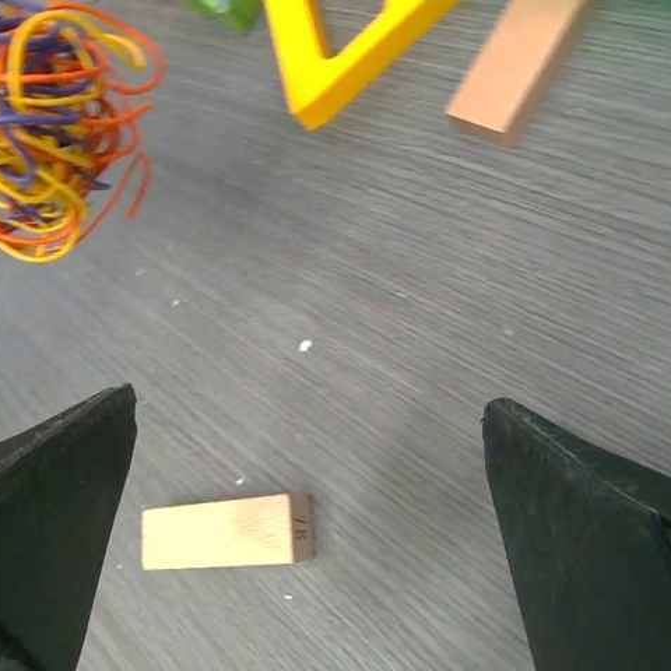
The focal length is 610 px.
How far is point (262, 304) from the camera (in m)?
0.266
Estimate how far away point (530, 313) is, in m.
0.204
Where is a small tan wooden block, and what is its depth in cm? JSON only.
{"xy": [246, 531], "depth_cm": 22.7}
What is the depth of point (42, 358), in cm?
34.1
